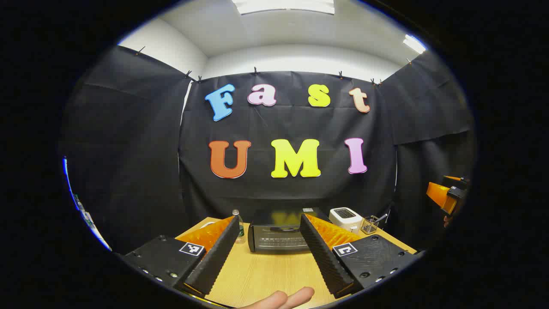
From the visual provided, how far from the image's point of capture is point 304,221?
0.426 feet

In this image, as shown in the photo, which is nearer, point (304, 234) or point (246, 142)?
point (304, 234)

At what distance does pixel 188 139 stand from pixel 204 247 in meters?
1.009

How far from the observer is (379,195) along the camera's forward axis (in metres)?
0.738

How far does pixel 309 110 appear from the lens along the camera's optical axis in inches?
37.05

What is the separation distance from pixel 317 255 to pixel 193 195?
3.362ft

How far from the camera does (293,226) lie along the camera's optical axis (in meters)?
0.424

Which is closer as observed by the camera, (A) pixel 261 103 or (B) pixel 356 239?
(B) pixel 356 239

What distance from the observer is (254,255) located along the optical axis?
432 mm

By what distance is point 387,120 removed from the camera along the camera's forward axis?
780 millimetres

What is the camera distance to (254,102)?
3.094 feet

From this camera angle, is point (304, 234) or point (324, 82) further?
point (324, 82)

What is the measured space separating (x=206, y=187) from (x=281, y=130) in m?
0.694

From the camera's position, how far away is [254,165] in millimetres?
893

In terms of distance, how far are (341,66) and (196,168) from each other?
1.740 meters

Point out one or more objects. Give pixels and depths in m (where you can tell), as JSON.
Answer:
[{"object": "wire basket", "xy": [370, 224]}, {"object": "toaster", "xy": [345, 218], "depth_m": 0.499}, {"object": "bottle", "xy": [241, 234]}, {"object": "bench", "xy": [265, 274]}, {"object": "oven", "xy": [279, 236], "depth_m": 0.426}]

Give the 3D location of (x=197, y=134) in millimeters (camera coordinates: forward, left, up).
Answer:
(892, 560, 187)

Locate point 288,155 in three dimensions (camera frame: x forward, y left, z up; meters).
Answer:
(0.908, -0.101, 0.016)
